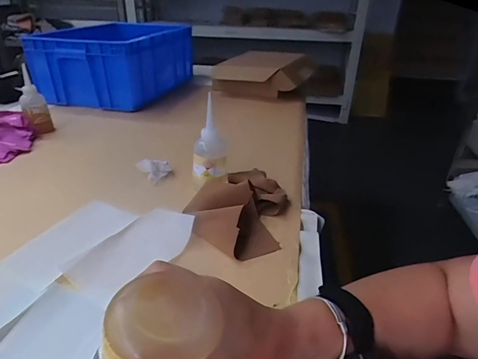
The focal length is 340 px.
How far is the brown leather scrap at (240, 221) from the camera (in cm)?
57.1
